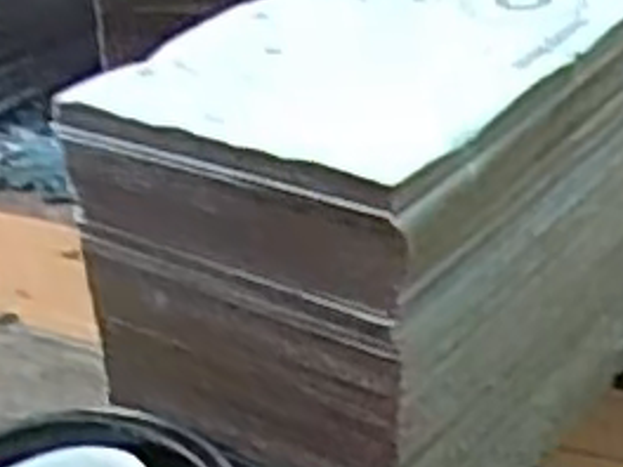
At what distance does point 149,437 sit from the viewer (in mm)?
835

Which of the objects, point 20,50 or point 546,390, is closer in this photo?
point 546,390

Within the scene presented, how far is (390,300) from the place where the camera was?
676 millimetres

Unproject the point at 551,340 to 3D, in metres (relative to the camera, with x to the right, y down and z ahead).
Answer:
(0.148, 0.066, 0.840)

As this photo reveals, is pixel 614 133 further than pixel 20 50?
No

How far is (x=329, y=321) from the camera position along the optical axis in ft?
2.307

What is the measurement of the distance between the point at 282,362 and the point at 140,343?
0.114 meters

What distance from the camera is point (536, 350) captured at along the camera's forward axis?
82.5 centimetres

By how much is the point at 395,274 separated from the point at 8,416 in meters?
0.477

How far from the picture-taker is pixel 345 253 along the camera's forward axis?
0.677m

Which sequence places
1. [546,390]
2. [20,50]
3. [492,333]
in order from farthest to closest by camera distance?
[20,50], [546,390], [492,333]

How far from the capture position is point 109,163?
29.49 inches

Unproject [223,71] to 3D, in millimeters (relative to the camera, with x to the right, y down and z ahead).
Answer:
(-49, -89, 769)

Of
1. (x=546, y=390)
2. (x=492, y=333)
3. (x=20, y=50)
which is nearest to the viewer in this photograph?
(x=492, y=333)

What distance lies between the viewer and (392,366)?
698 millimetres

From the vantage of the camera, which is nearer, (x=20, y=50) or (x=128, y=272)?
(x=128, y=272)

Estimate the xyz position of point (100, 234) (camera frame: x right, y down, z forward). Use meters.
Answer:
(-0.120, 0.001, 0.791)

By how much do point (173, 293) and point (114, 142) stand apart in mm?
93

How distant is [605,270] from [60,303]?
474 mm

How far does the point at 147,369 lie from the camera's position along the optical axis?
0.826m

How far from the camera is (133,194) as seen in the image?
753 mm

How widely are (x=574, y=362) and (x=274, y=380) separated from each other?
0.241 metres

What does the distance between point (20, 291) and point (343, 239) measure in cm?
57.6
